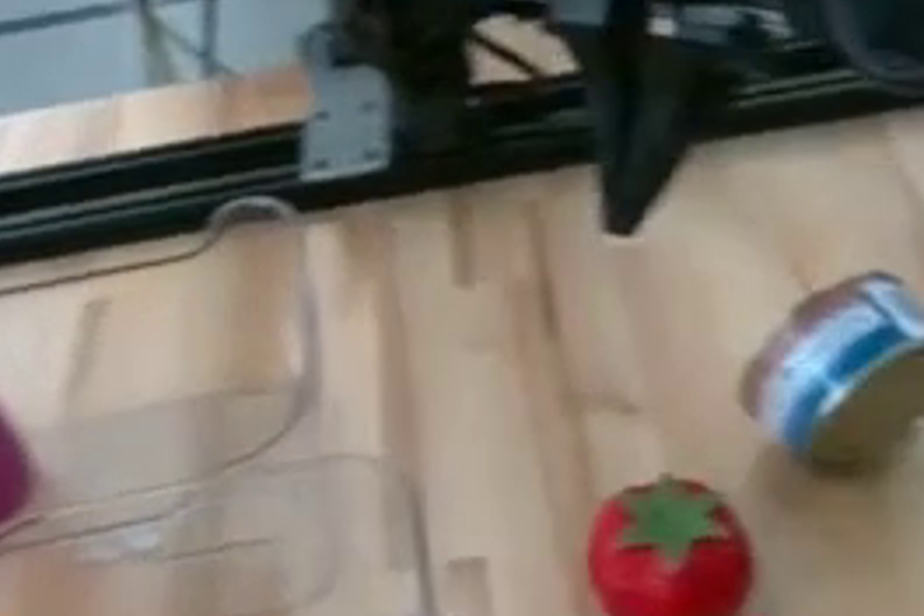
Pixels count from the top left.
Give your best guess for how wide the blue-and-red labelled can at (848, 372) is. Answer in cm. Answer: 7.9
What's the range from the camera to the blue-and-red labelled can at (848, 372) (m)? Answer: 0.452
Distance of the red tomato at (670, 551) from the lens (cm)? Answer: 42.2
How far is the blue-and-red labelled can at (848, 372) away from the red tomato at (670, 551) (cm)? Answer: 10.7
